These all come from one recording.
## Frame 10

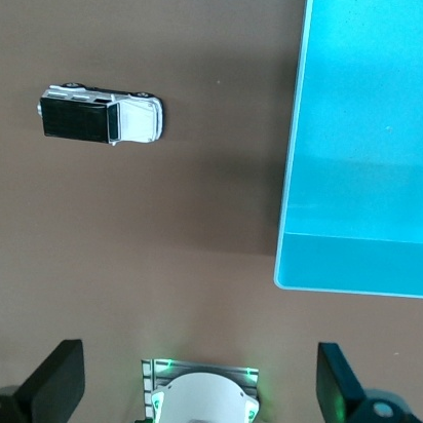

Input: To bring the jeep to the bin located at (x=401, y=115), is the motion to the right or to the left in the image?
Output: right
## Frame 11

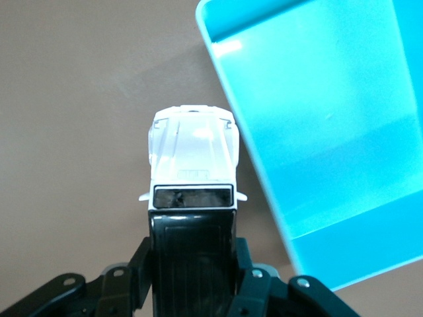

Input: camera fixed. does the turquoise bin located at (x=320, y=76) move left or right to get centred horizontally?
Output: left
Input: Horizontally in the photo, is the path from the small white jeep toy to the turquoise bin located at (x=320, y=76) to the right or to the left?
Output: right
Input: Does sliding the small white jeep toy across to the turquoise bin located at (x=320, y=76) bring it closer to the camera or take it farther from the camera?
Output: farther
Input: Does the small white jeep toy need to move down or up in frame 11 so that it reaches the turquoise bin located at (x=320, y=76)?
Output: up
